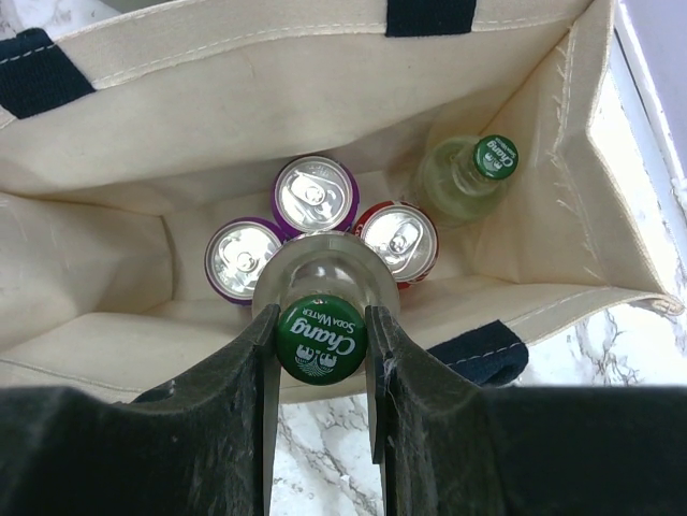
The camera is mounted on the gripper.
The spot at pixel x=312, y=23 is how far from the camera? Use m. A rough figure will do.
0.19 m
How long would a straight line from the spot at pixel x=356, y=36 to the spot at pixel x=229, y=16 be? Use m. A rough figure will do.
0.06 m
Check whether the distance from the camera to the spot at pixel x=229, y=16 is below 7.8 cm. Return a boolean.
False
